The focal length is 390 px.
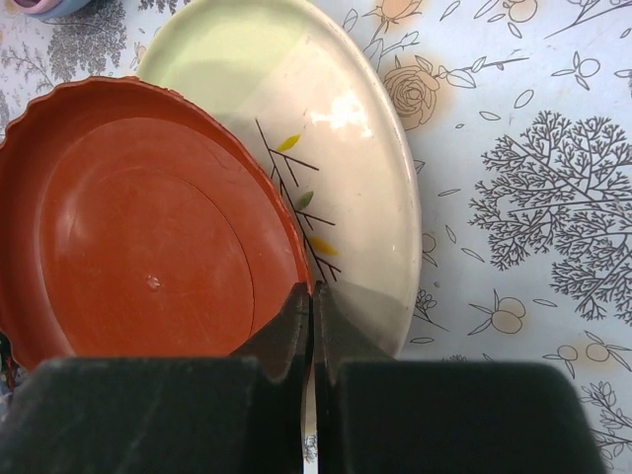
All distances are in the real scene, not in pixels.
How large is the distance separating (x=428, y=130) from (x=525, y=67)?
40 millimetres

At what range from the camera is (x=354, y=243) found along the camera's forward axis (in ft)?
0.48

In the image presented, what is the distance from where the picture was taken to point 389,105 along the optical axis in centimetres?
12.5

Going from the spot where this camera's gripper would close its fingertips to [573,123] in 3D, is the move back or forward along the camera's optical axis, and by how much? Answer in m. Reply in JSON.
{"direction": "back", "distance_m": 0.019}

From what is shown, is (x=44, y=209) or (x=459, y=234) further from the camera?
(x=44, y=209)

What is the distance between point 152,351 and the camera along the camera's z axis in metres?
0.19

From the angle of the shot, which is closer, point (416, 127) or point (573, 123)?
point (573, 123)

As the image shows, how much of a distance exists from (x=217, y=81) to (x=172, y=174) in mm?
54

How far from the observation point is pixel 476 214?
152 millimetres

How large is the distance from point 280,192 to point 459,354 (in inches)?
4.03

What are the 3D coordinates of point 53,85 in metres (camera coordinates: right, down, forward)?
(-0.226, -0.134, 0.330)

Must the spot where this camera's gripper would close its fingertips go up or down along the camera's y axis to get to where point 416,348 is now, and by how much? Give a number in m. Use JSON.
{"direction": "down", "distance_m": 0.029}

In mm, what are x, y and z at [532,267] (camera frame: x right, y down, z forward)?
(81, 10, 144)

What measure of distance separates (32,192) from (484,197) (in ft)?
0.68

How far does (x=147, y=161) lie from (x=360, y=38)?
107 mm

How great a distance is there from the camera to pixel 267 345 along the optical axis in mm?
86

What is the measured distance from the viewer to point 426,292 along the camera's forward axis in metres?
0.17

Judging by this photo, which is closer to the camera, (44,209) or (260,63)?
(260,63)

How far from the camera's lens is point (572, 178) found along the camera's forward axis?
13.3 cm

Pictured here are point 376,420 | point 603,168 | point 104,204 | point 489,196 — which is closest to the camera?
point 376,420

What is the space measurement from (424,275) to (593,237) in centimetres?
6.3

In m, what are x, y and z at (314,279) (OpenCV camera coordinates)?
(-0.001, 0.016, 0.162)

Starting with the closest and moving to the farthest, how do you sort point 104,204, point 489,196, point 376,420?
point 376,420 < point 489,196 < point 104,204

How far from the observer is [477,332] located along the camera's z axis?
0.16 metres

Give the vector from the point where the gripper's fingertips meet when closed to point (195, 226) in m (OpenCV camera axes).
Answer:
(-0.050, -0.025, 0.015)

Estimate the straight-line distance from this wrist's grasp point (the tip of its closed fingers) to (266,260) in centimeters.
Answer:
2.2

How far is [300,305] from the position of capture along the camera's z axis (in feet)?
0.38
